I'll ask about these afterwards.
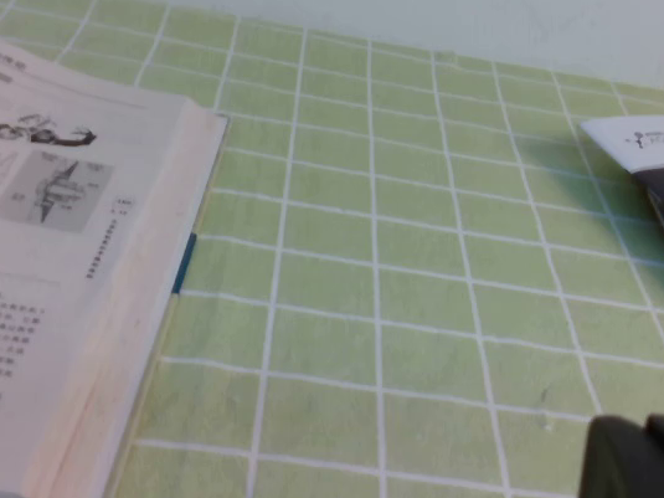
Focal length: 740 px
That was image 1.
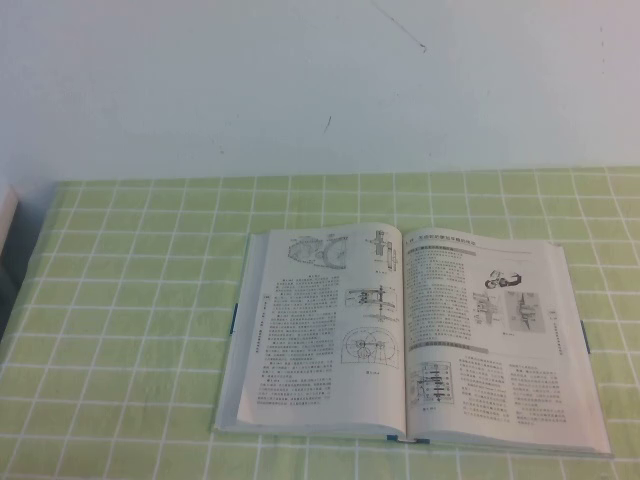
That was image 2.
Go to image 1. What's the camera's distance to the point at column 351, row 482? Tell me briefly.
Depth: 29.5 centimetres.
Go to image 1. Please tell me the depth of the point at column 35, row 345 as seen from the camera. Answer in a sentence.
It's 29.1 centimetres away.
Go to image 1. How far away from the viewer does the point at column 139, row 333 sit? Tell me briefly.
About 32.0 centimetres from the camera.
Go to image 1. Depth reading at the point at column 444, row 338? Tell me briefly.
Depth: 36.5 centimetres.
